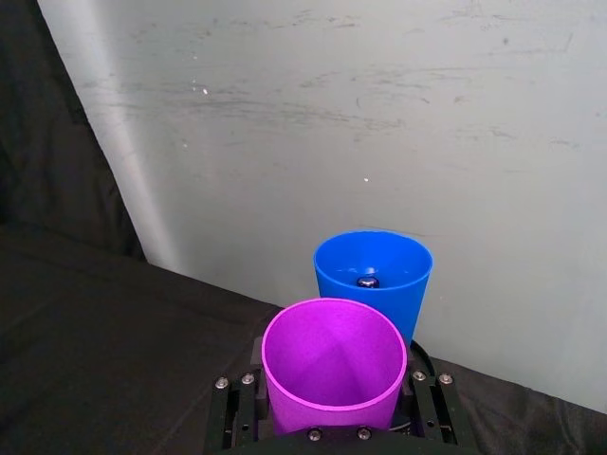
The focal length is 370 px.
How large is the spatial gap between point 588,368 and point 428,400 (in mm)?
664

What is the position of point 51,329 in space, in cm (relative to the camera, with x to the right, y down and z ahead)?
(-29.0, 11.7, 42.7)

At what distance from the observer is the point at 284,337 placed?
0.146 meters

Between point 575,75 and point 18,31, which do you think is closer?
point 575,75

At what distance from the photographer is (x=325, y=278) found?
19.6 cm

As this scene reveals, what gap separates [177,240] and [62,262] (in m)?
0.431

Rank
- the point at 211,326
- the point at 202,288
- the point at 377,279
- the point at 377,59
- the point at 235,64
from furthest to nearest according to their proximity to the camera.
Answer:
the point at 235,64, the point at 377,59, the point at 202,288, the point at 211,326, the point at 377,279

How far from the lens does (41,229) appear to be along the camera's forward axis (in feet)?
2.131

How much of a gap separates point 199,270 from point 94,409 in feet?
2.215

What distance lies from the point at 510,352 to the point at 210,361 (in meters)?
0.558

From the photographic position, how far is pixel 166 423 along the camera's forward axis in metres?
0.319

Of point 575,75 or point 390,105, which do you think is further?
point 390,105

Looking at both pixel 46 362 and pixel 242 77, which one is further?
pixel 242 77

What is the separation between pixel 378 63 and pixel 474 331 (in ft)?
1.622

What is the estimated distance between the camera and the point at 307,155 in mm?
661

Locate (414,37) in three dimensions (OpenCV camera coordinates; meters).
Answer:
(0.150, -0.254, 0.494)

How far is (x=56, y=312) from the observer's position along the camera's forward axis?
0.453m

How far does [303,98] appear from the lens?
0.612 metres

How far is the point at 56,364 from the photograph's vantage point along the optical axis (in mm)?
383

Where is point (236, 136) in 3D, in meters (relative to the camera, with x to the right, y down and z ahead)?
(-0.126, -0.175, 0.716)

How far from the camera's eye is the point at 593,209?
0.492m

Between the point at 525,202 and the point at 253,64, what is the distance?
1.558 feet

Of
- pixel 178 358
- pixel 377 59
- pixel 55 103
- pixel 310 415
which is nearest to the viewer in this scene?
pixel 310 415
